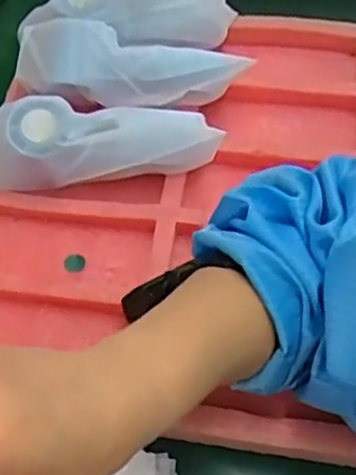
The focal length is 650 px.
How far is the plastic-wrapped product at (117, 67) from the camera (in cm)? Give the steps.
Edge pixels: (21, 36), (241, 74)
Actual size ≈ 19.5 cm
Size in pixels = sqrt((241 - 21)^2 + (74 - 36)^2) = 223 px
Depth = focal length * actual size / size in pixels = 650 * 19.5 / 223 = 56.8 cm
